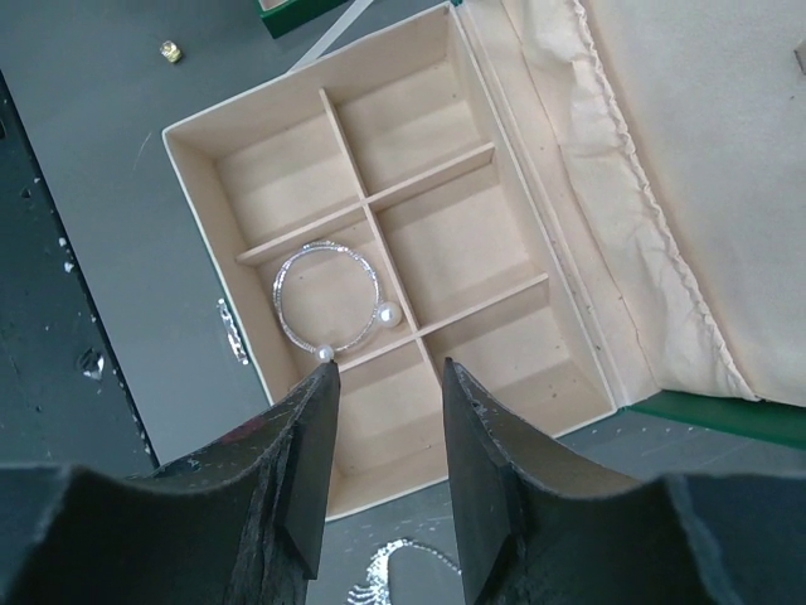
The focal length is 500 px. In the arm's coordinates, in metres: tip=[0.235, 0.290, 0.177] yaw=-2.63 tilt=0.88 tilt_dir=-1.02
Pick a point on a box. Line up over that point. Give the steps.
Box: pixel (373, 150)
Where the gripper would land: (404, 344)
Error right in the image ~ -0.021 m
Error up in the image ~ 0.118 m
Image right, in the arm's axes = (cos(yaw), sin(yaw)) = (cos(-2.63), sin(-2.63)) = (-0.872, -0.490)
Image up, in the arm's axes = (-sin(yaw), cos(yaw)) = (0.490, -0.872)
Move = error right * image right + error up * image up = -0.021 * (-0.872, -0.490) + 0.118 * (0.490, -0.872) = (0.076, -0.093) m
New position = tip + move = (0.235, 0.290) + (0.076, -0.093) = (0.311, 0.197) m
Distance to move = sqrt(0.076**2 + (-0.093)**2) = 0.120 m
Lined up before the move (within 0.02 m)? 0.120 >= 0.02, so no
